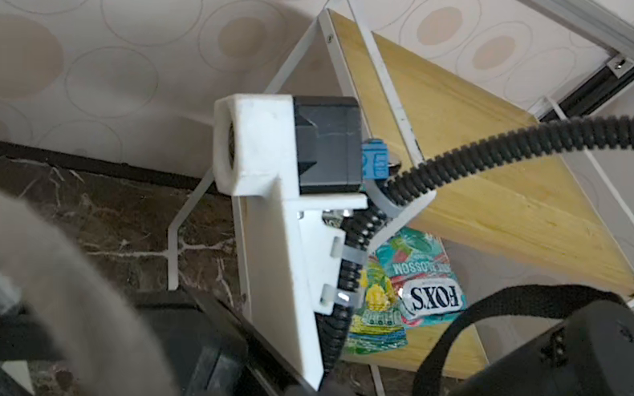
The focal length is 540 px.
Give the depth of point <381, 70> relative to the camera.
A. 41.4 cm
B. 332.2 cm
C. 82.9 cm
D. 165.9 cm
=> A
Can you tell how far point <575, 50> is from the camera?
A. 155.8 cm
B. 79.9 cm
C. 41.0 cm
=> B
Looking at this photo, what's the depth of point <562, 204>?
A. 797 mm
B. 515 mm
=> B
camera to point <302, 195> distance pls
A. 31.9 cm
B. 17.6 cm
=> B
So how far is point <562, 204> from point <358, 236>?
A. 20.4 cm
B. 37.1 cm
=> B
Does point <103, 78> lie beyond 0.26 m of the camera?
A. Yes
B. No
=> A
